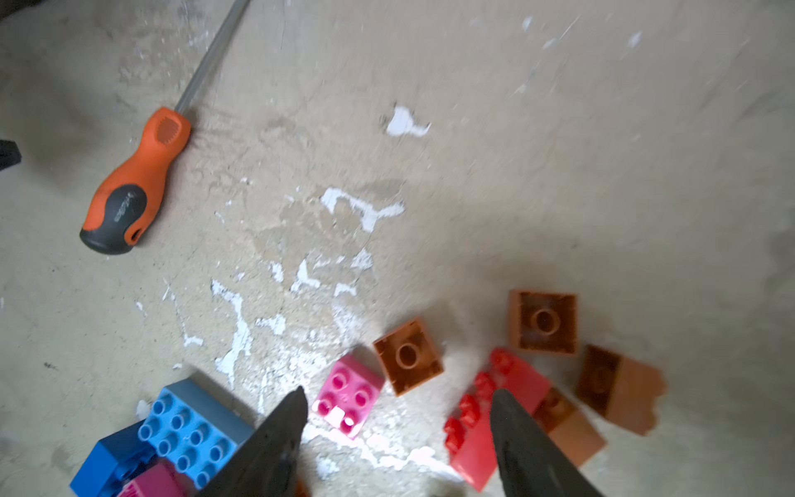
### I need the distance from the fingertips to the screwdriver at x=128, y=197. A rough figure will do.
approx. 231 millimetres

### I need the distance from the fingertips to the blue brick at x=194, y=432. A rough figure will do.
approx. 160 millimetres

### I need the distance from the fingertips to the pink brick at x=343, y=404. A rough figure will do.
approx. 87 millimetres

